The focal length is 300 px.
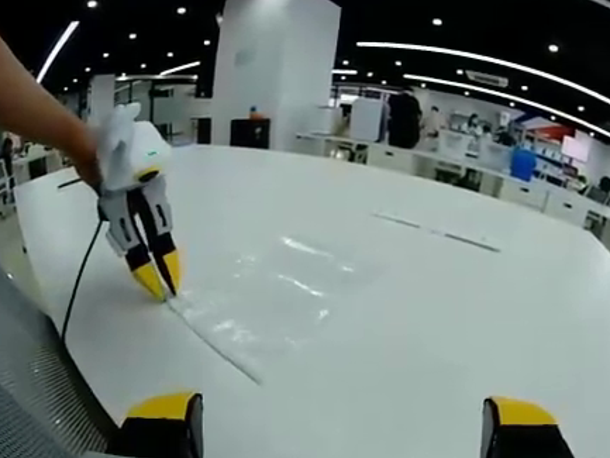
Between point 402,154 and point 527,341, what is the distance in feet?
7.503

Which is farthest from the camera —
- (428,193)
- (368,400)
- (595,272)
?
(428,193)

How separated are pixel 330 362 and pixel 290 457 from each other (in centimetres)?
9.9

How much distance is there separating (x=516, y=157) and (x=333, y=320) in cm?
237.9

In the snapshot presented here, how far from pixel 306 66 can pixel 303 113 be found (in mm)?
528

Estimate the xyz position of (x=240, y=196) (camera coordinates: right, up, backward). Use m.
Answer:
(-0.155, 0.078, -0.703)

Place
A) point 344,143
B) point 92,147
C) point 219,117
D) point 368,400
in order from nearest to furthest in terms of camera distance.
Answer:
point 368,400 → point 92,147 → point 344,143 → point 219,117

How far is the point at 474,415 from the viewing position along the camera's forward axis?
179mm

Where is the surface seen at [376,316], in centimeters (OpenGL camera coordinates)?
(7.7, -9.4, -30.7)

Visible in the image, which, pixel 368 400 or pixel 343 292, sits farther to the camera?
pixel 343 292

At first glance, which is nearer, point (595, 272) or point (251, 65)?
point (595, 272)

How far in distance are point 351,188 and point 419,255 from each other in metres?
0.429

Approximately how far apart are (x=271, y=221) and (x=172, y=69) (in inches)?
250.33

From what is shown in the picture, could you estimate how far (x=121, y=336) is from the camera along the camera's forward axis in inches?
9.75

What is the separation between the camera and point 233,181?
0.840 m

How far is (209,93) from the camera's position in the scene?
136.48 inches

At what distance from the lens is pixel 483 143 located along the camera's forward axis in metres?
2.133

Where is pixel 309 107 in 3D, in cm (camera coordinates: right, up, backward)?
(2.0, 132.2, -308.4)

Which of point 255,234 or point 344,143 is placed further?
point 344,143

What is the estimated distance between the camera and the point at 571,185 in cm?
322.8

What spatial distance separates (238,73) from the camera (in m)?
2.893

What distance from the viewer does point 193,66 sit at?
16.740 ft

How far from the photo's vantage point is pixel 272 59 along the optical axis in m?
2.650
